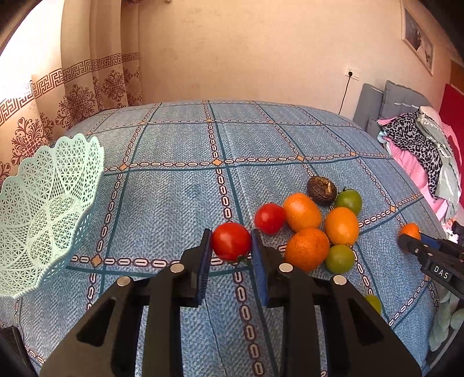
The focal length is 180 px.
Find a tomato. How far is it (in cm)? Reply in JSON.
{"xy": [231, 241], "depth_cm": 10.6}
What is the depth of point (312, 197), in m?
0.195
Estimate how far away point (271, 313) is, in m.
0.111
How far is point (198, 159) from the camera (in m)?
0.236
